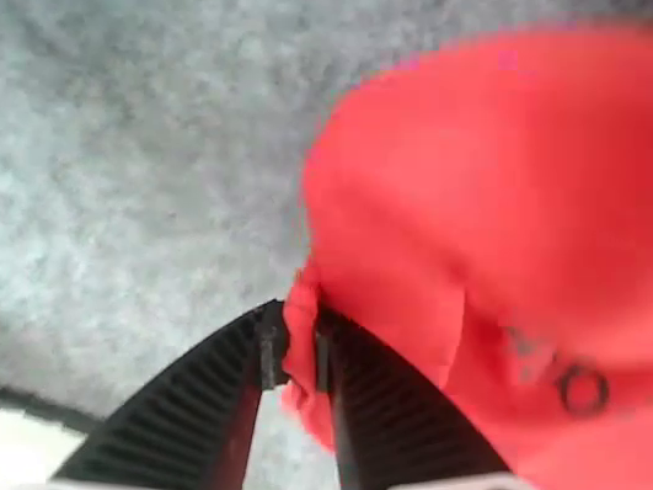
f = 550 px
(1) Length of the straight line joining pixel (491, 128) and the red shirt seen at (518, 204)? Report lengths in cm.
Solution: Approximately 1.6 centimetres
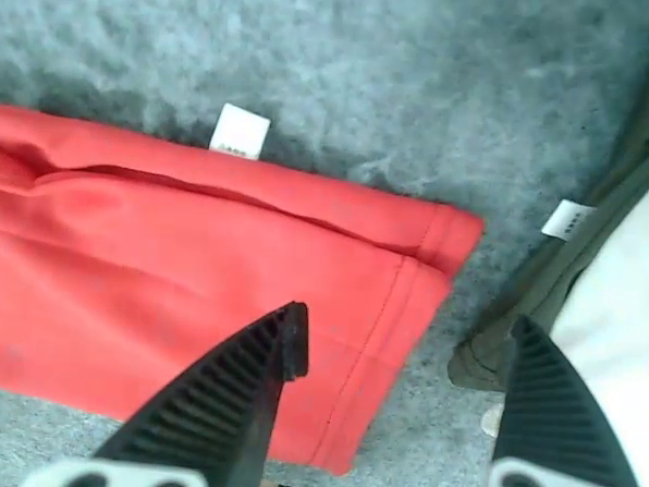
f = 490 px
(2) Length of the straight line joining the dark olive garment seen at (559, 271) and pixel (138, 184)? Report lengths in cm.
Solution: Approximately 14.3 centimetres
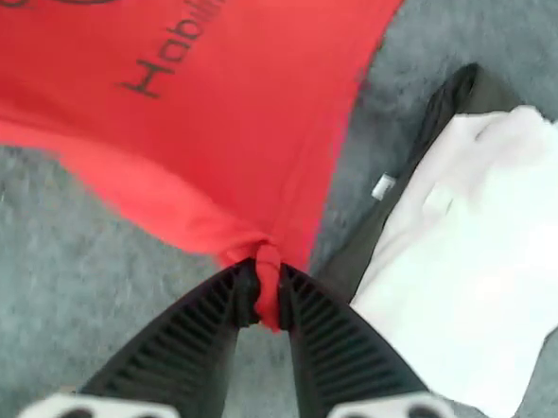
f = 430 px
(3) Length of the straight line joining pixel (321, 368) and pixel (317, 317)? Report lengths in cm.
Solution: Approximately 1.8 centimetres
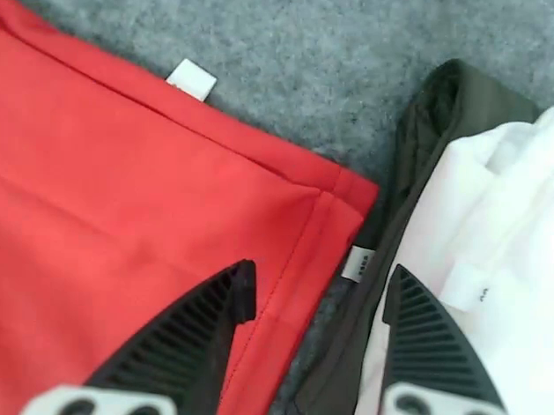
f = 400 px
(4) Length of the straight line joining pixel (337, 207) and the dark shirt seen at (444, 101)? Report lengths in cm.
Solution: Approximately 5.6 centimetres
